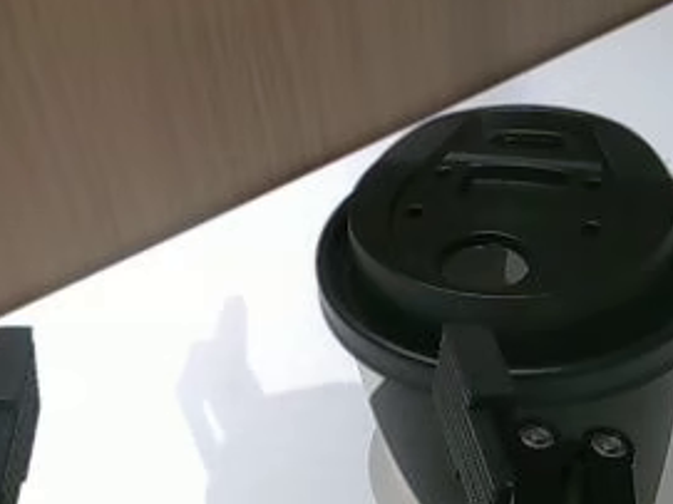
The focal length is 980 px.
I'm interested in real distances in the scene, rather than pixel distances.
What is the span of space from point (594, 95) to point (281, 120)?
0.15m

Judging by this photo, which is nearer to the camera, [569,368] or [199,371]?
[569,368]

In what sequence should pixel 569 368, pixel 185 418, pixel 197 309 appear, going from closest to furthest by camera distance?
pixel 569 368 < pixel 185 418 < pixel 197 309

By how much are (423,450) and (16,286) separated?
0.22 metres

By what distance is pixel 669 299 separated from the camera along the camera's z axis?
20.6cm

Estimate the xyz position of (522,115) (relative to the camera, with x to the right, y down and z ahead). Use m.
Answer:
(0.045, -0.034, 0.244)

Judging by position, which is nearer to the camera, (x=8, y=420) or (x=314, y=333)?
(x=8, y=420)

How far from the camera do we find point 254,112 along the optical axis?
1.384ft

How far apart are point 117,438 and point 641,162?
0.19 meters

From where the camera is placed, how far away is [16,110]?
35.8cm

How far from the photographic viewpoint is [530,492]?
5.92 inches

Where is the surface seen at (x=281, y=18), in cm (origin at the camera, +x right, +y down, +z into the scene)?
(-2.3, -9.8, 40.7)

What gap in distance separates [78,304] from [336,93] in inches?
5.88

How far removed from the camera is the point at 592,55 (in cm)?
49.3

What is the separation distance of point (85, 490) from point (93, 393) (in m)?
0.04

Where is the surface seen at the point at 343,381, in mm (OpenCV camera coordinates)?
(2, 43, 340)

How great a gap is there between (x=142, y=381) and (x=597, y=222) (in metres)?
0.19

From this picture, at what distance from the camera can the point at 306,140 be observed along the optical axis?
1.458ft

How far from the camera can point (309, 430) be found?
0.32 meters

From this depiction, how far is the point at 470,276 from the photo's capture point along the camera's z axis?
0.672 ft

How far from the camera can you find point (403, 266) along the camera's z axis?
0.675 feet

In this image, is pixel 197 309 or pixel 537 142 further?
pixel 197 309

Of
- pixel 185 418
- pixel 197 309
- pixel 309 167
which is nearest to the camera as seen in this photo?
pixel 185 418
